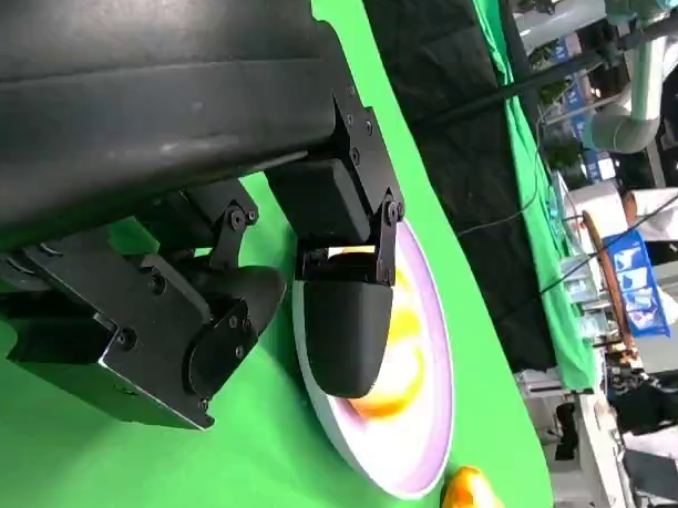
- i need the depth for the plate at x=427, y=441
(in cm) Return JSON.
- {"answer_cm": 30.0}
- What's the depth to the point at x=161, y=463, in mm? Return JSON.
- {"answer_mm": 143}
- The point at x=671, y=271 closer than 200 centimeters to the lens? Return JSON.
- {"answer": true}
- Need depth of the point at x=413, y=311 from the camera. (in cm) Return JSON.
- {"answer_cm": 25.4}
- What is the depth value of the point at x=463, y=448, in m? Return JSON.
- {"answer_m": 0.385}
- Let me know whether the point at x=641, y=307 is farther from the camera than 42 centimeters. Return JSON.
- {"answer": true}
